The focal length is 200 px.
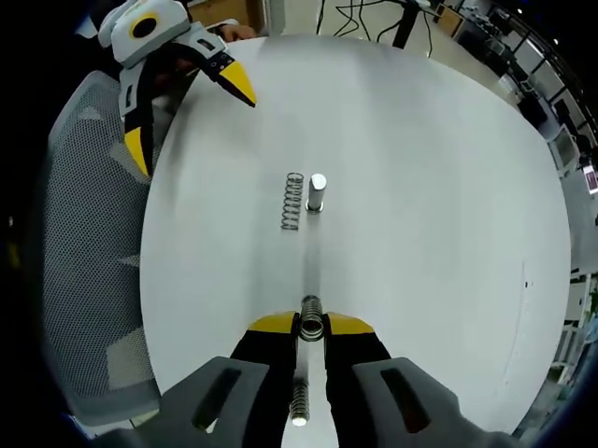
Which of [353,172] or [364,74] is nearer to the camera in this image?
[353,172]

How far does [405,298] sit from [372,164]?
0.462ft

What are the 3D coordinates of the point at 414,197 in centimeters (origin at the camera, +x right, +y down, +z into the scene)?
(11.6, -3.2, 18.7)

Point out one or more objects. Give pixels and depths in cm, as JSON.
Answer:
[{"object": "held spring", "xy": [311, 326], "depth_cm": 10.9}]

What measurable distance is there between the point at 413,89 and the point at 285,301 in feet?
1.146

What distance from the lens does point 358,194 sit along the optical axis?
187 millimetres

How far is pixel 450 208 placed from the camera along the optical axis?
186mm

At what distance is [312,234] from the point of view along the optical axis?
17.9 cm

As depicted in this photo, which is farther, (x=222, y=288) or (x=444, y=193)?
(x=444, y=193)

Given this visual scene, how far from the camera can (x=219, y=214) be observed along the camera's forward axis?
7.17 inches

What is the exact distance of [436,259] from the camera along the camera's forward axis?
17.5 centimetres

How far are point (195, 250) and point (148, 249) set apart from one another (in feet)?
0.238

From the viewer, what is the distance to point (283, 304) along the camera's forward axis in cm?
16.7

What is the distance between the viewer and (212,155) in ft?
0.639

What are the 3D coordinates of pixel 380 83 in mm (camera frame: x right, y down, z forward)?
(111, -215, 222)

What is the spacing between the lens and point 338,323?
0.311 ft

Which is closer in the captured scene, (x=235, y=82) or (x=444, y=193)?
(x=235, y=82)

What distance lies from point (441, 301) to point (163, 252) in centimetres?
30.6
